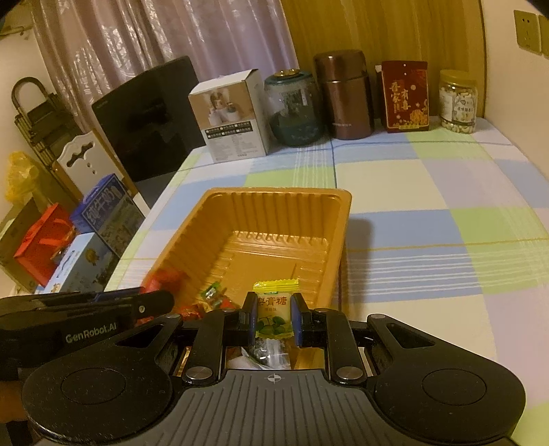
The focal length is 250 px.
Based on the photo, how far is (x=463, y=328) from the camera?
198 millimetres

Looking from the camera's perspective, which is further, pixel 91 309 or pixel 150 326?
pixel 91 309

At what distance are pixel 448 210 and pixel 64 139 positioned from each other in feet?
7.85

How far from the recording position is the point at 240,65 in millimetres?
1218

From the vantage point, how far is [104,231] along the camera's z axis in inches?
29.01

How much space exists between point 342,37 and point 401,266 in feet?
1.66

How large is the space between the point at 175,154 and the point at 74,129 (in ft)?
5.42

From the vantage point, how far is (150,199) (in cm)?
96.7

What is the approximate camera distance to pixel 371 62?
0.46 m

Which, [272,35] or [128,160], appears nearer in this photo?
[128,160]

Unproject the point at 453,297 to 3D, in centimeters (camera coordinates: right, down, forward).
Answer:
(19.9, 6.6, 22.6)

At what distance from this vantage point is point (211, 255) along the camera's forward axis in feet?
1.17

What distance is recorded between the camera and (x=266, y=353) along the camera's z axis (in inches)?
8.78

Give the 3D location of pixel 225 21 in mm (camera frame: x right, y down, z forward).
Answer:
(-257, -1182, 1012)

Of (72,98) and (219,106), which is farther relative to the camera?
(72,98)

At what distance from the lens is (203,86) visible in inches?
18.36

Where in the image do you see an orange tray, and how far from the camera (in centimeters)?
(274,219), 35.6 centimeters

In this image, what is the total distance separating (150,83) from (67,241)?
0.69 m

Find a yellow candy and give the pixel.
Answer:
(273,310)
